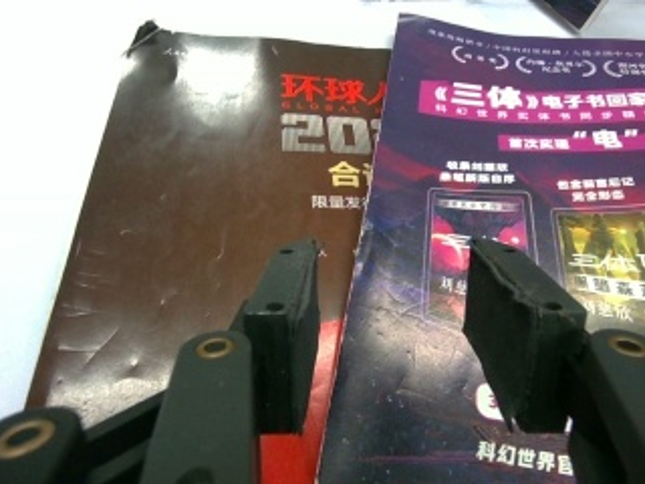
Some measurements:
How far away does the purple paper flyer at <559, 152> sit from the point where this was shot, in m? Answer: 0.188m
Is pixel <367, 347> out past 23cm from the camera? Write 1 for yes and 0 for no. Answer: 0
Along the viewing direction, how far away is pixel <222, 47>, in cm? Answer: 21.9cm
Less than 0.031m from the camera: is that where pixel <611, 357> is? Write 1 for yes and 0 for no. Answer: 0
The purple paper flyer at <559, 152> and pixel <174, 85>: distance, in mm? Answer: 175mm
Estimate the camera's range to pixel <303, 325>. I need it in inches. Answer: 3.1in
